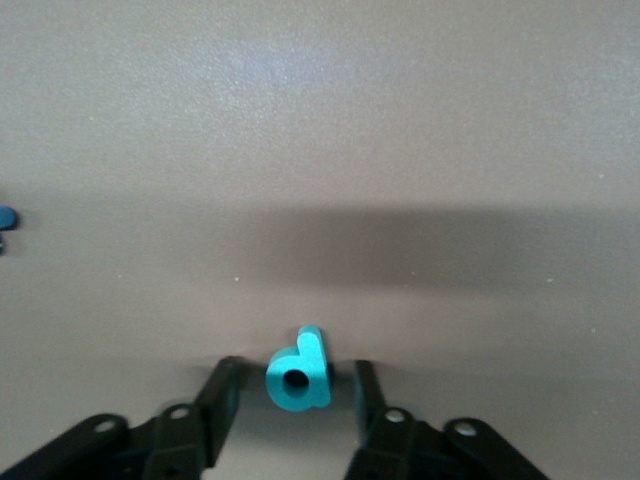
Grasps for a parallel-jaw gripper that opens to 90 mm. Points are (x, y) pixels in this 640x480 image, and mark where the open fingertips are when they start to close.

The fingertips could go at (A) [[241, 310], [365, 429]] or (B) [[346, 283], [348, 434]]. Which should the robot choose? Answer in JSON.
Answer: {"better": "A", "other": "slips"}

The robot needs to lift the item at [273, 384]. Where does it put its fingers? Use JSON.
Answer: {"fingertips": [[241, 365], [357, 359]]}

